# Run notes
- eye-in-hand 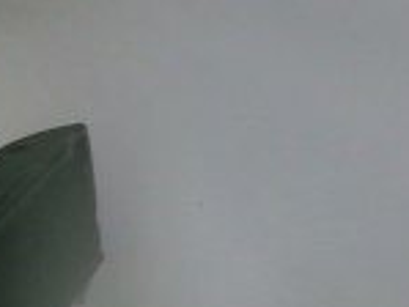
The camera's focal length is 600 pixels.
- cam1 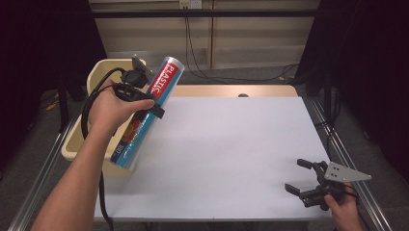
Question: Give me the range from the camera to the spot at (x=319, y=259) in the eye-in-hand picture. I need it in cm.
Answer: 19.1 centimeters

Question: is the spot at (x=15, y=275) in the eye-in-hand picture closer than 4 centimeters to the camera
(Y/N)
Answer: N

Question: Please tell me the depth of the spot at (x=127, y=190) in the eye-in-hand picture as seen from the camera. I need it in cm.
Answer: 23.5 centimeters

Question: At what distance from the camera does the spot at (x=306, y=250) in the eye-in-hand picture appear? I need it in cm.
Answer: 19.5 centimeters

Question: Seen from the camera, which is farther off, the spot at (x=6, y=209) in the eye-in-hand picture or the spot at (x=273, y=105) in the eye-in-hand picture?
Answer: the spot at (x=273, y=105) in the eye-in-hand picture

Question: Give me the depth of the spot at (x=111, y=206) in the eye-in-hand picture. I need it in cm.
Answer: 22.9 centimeters

